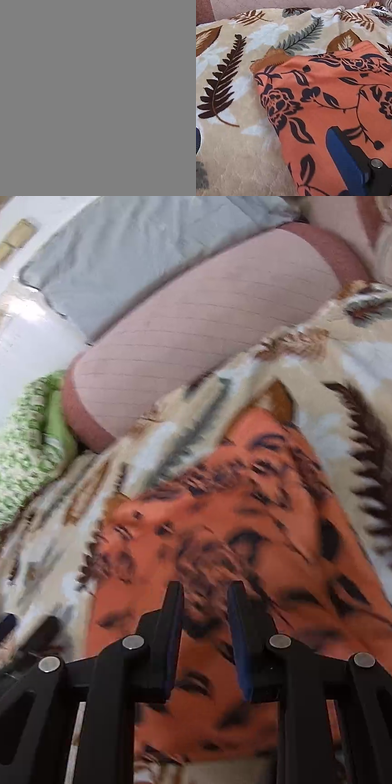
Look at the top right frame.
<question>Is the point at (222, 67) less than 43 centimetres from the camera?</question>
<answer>yes</answer>
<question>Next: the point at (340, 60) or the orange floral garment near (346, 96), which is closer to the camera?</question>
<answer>orange floral garment near (346, 96)</answer>
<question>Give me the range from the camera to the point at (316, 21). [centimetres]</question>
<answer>42.9</answer>
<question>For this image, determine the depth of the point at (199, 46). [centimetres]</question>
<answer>33.8</answer>
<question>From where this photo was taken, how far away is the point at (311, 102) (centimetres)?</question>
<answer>19.1</answer>
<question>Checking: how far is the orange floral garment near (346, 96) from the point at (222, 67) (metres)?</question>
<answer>0.224</answer>
